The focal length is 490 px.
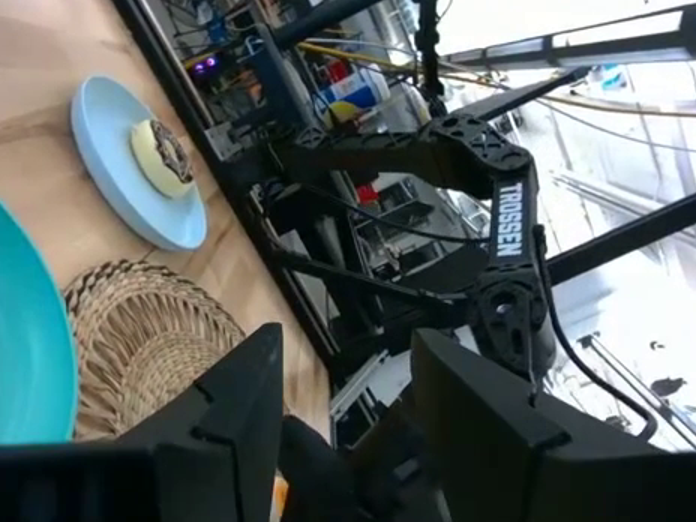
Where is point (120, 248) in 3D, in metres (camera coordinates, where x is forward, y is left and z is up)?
(0.388, 0.188, 0.011)

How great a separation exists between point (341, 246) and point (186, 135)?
24.55 inches

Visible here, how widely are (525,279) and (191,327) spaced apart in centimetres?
28.8

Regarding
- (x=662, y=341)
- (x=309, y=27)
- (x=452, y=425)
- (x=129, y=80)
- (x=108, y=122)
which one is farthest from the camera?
(x=662, y=341)

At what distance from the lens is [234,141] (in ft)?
2.635

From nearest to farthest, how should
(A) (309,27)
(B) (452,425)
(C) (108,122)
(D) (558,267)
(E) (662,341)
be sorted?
1. (B) (452,425)
2. (C) (108,122)
3. (D) (558,267)
4. (A) (309,27)
5. (E) (662,341)

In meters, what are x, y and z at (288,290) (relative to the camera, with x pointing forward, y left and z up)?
(0.825, 0.103, -0.050)

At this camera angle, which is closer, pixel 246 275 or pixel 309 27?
pixel 246 275

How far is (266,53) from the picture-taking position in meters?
1.022

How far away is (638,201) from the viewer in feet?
13.953

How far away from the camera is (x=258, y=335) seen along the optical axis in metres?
0.098

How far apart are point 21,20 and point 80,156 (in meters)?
0.128

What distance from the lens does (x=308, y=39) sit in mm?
1181

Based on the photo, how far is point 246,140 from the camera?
0.781m

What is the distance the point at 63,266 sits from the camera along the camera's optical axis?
0.313m

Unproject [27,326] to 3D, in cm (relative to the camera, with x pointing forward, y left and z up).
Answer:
(23.7, 16.6, -3.4)

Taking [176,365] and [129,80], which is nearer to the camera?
[176,365]

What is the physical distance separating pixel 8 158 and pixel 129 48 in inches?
14.93

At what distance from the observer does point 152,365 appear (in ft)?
1.156

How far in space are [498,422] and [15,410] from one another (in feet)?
0.749

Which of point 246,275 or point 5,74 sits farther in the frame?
point 246,275

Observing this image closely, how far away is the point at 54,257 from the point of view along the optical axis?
306mm

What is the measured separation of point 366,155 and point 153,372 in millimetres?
417
